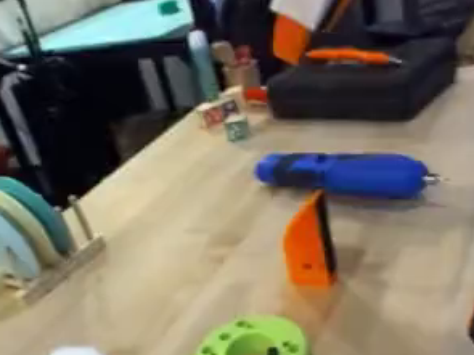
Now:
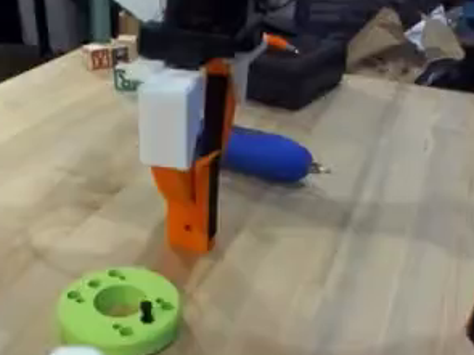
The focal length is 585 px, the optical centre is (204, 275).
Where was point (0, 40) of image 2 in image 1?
[132, 113]
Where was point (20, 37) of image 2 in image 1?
[148, 105]
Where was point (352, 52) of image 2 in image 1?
[472, 36]
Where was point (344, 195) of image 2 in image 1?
[470, 199]
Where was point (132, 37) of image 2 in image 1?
[238, 88]
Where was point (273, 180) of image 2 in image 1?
[391, 199]
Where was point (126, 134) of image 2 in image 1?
[242, 182]
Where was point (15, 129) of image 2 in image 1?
[144, 201]
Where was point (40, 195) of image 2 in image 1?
[172, 259]
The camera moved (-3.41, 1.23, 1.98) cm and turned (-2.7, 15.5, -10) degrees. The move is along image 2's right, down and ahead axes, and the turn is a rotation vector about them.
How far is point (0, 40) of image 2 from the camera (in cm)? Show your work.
Same point in image 1: (132, 113)
Lens distortion: small
Without the rotation = (132, 113) rotated by (2.7, -15.5, 10) degrees = (-5, 45)
Shift in x = -5 - 0 = -5 px, too small to triangulate
Depth ≈ 286.2 cm
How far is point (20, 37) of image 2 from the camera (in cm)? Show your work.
Same point in image 1: (148, 105)
Lens distortion: small
Without the rotation = (148, 105) rotated by (2.7, -15.5, 10) degrees = (15, 41)
Shift in x = 15 - 20 = -5 px, too small to triangulate
Depth ≈ 295.6 cm
